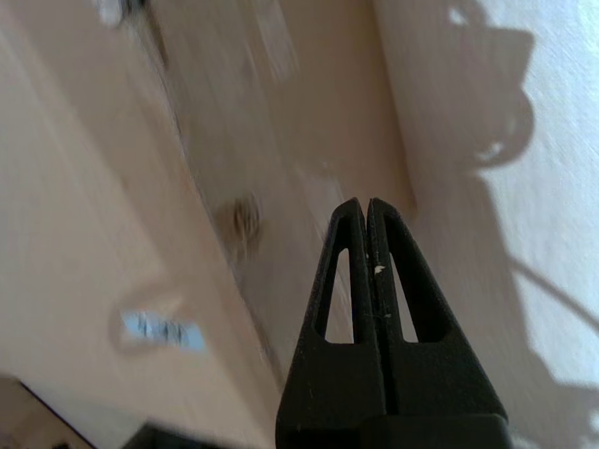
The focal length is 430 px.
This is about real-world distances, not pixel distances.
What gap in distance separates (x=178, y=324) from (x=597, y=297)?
0.243 m

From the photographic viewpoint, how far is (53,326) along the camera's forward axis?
0.185 metres

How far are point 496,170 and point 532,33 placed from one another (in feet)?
0.230

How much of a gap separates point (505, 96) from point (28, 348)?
0.258m

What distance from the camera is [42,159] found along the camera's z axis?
0.131m

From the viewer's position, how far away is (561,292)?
0.252 m

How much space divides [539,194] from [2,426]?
123.2 cm

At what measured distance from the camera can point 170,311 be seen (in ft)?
0.449

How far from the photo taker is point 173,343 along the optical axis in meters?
0.146

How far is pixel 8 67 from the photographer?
0.117m

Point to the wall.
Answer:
(275, 152)

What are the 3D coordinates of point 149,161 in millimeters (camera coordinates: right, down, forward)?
(-37, -16, 110)

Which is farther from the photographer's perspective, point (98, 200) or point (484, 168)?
point (484, 168)

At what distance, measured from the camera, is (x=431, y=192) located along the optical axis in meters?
0.247

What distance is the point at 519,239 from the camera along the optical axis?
241mm

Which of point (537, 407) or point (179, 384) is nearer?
point (179, 384)

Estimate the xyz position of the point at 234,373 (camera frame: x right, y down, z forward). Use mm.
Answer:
(-20, 48, 137)
